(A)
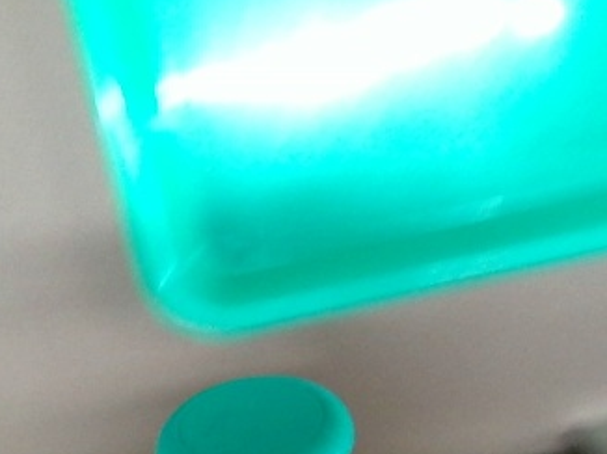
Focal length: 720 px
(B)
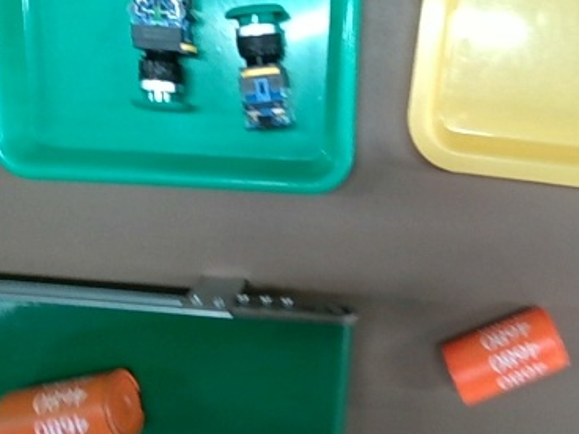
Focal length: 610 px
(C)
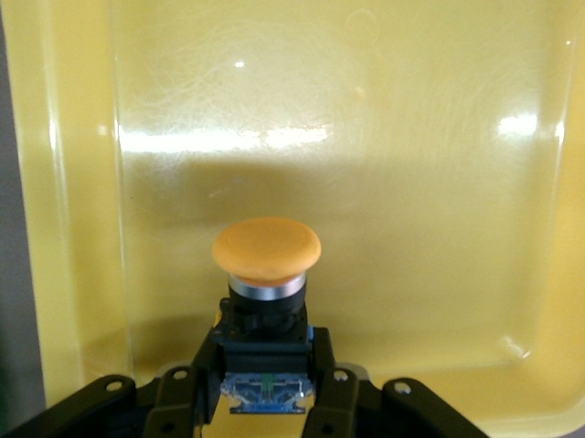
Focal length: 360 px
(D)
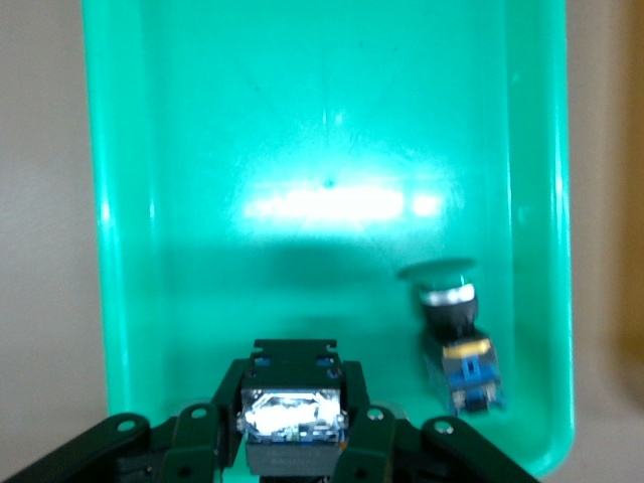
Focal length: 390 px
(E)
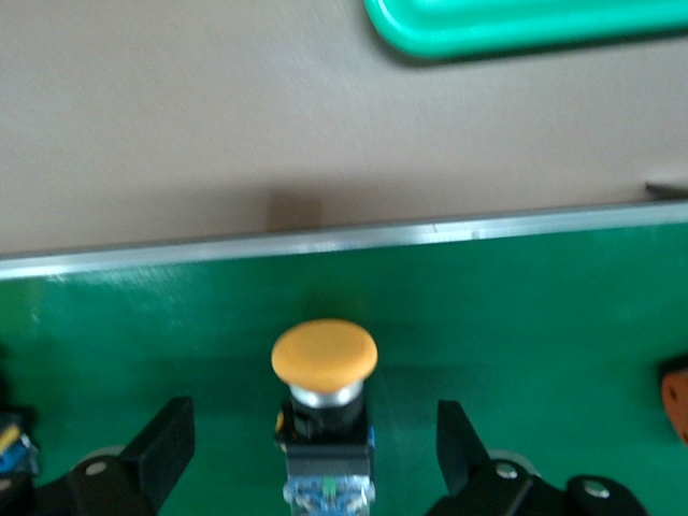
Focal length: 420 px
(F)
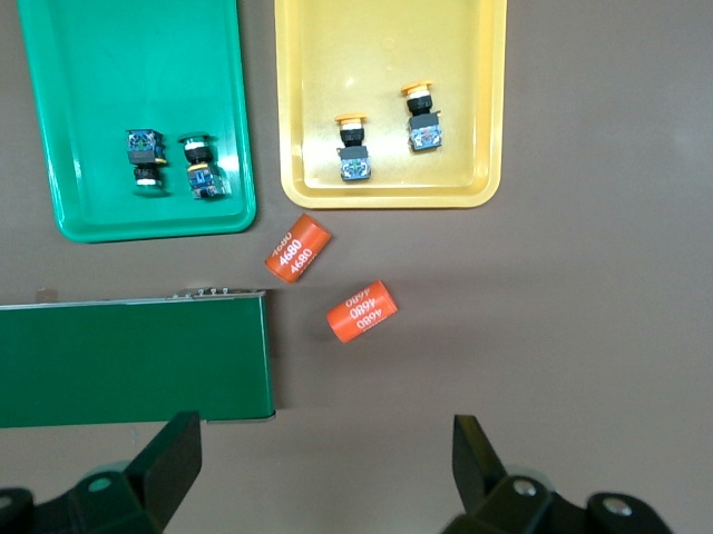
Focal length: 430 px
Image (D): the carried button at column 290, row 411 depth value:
12.5 cm.
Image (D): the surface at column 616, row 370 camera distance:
22.9 cm.
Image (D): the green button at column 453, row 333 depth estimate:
20.3 cm.
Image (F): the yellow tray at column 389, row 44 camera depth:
51.9 cm.
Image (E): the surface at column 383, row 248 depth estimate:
15.9 cm.
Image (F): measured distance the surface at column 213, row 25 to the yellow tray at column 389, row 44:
21.4 cm.
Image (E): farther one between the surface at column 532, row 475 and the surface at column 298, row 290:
The surface at column 298, row 290.
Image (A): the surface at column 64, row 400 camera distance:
28.1 cm.
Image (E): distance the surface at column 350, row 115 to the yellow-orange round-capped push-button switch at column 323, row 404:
13.9 cm.
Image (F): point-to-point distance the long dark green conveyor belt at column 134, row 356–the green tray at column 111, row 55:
36.9 cm.
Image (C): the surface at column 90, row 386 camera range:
10.9 cm.
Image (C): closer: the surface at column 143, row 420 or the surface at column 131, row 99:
The surface at column 143, row 420.
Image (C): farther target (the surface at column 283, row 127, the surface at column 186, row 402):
The surface at column 283, row 127.
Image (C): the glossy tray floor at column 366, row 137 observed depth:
16.7 cm.
